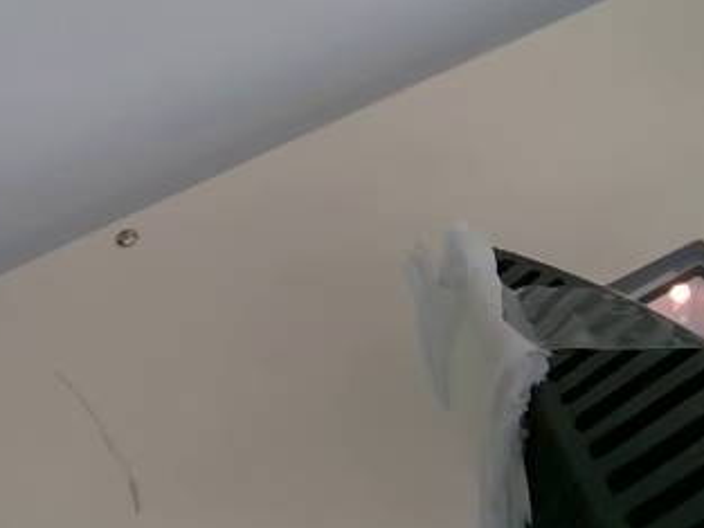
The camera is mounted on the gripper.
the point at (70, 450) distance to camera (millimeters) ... 419
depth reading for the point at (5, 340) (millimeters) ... 477
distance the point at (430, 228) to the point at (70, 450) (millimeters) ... 222
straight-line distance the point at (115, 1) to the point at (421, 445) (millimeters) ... 310
